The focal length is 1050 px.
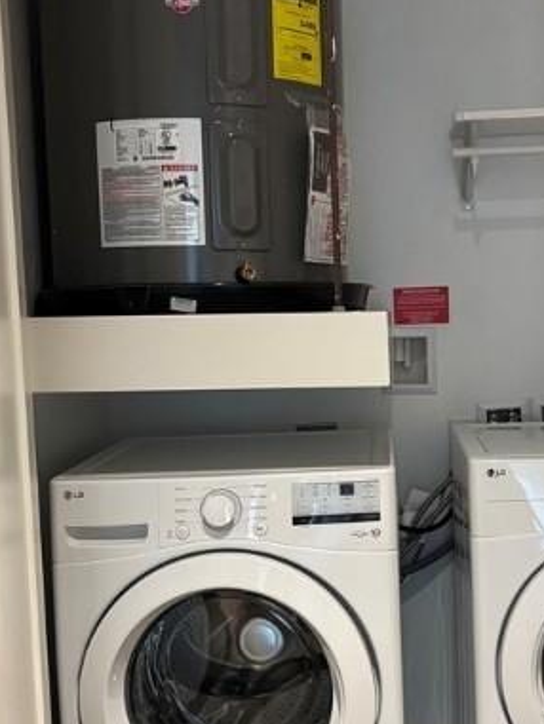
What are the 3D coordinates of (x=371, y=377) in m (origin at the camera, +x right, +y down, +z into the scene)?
(0.16, 0.03, 1.72)

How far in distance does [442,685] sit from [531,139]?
133 centimetres

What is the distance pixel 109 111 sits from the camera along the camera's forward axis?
5.91ft

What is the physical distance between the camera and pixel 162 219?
1.78 meters

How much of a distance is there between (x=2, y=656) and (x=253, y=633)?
60cm

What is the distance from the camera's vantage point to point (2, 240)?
149cm

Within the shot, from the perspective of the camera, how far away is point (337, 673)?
5.76 ft

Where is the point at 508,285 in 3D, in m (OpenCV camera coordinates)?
(0.57, -0.18, 2.50)

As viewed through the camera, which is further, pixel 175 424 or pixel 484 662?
pixel 175 424

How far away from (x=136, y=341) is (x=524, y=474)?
2.34ft

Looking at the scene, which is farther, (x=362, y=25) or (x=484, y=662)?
(x=362, y=25)

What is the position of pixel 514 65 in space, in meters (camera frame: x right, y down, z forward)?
(0.58, -0.71, 2.49)

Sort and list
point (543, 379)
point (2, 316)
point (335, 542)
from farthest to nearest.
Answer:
point (543, 379), point (335, 542), point (2, 316)

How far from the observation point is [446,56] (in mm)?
2507

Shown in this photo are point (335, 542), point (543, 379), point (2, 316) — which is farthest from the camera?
point (543, 379)

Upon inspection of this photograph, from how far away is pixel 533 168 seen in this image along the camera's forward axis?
2479 millimetres

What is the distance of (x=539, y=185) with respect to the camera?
248cm

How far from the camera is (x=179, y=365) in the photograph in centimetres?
172

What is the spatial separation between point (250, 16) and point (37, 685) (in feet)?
3.70

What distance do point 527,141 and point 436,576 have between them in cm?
106

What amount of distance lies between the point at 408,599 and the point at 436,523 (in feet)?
0.74

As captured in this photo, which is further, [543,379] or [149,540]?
[543,379]

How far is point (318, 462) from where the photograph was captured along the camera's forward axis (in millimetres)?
1870
